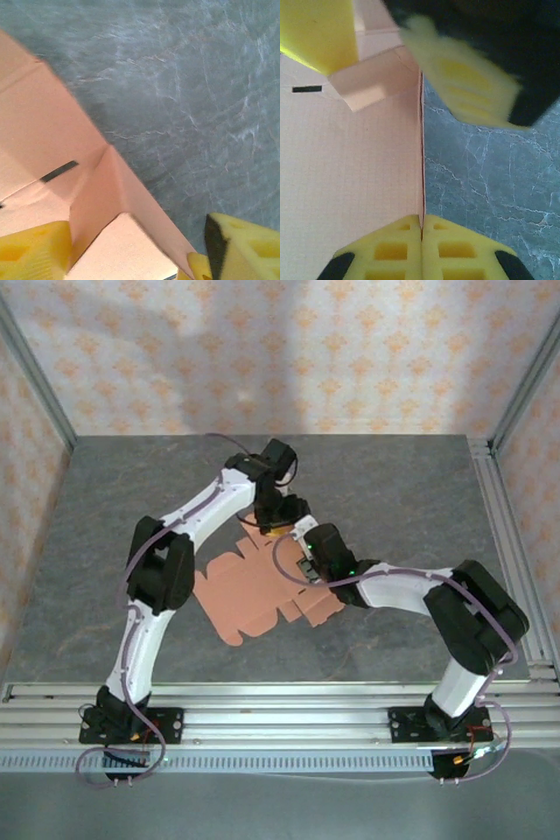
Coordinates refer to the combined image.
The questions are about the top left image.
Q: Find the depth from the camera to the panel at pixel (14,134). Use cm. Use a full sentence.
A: From the viewpoint of this photo, the panel at pixel (14,134) is 9.9 cm away.
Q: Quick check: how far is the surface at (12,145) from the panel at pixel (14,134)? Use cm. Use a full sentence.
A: Taking depth into account, the surface at (12,145) and the panel at pixel (14,134) are 0.6 cm apart.
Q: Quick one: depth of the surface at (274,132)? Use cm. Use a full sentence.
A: The distance between the lens and the surface at (274,132) is 21.9 cm.
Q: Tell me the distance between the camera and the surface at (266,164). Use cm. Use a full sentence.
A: Along the camera's viewing axis, the surface at (266,164) is 23.0 cm out.
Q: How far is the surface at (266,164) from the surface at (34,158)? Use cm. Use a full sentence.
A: As the crow flies, the surface at (266,164) to the surface at (34,158) is 21.5 cm.
